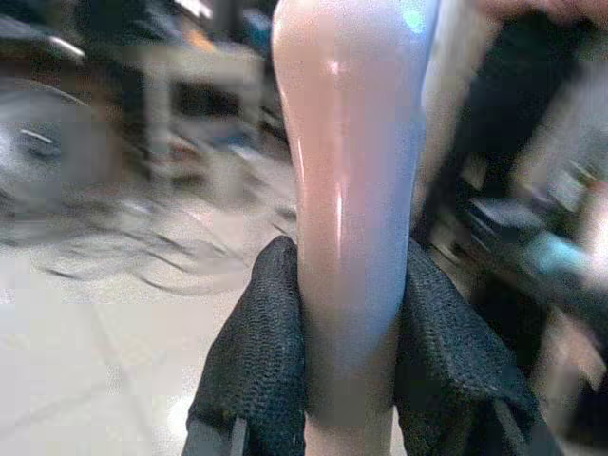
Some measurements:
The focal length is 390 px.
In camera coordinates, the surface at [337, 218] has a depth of 6.5 cm.
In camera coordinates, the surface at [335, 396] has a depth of 7.6 cm.
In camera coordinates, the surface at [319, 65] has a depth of 6.0 cm.
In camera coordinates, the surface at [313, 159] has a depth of 6.5 cm.
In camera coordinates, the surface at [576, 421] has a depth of 88.7 cm.
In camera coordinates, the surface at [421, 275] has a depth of 7.4 cm.
